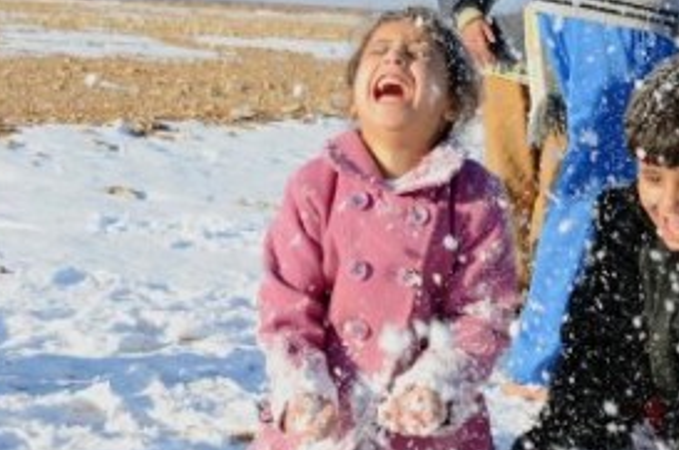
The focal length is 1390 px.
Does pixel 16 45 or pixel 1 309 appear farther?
pixel 16 45

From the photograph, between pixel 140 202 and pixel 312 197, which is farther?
pixel 140 202

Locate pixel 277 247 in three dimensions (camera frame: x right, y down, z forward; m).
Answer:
(-0.14, 0.05, 3.12)

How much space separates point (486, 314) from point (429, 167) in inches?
13.7

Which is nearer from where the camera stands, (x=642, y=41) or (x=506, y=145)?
(x=642, y=41)

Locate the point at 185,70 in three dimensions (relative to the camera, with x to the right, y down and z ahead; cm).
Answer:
(-202, -203, 1860)

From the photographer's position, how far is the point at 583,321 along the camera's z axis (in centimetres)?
302

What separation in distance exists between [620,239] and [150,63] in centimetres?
1712

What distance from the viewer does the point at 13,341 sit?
177 inches

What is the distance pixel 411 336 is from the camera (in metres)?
3.02

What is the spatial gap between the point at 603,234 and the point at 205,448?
1.17 meters

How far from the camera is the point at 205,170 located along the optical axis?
9168 millimetres

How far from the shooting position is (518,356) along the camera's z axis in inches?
160

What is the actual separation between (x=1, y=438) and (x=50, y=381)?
59 cm

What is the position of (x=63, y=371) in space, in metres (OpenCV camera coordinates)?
(-0.82, 0.44, 4.17)

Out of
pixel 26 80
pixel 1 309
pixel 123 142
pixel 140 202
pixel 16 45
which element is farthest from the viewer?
pixel 16 45

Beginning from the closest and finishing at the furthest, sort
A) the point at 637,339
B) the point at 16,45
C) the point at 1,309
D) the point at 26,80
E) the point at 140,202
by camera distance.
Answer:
the point at 637,339
the point at 1,309
the point at 140,202
the point at 26,80
the point at 16,45

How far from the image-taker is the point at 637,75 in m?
3.74

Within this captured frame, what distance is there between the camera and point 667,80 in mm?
2849

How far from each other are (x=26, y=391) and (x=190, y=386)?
459 millimetres

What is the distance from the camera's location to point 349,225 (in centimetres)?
306

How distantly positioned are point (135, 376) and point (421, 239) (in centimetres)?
141

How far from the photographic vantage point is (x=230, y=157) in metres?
9.90
